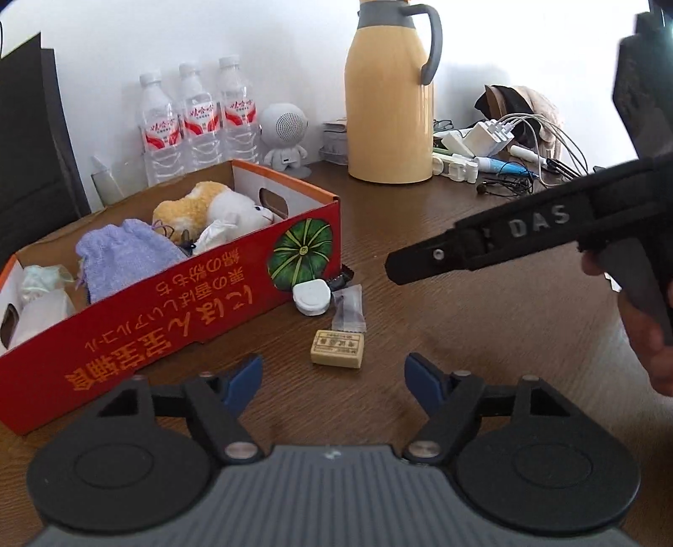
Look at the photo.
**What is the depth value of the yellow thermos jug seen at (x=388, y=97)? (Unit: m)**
Looks like 0.388 m.

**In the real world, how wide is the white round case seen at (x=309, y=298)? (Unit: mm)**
I'd put it at 28 mm.

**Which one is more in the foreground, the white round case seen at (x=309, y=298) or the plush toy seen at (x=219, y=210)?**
The white round case, it seems.

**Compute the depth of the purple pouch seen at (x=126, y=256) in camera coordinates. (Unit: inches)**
Somewhere near 9.0 in.

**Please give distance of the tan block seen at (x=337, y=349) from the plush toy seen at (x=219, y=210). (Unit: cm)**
My estimate is 20.1 cm.

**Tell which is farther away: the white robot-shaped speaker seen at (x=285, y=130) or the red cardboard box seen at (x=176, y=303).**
The white robot-shaped speaker is deeper.

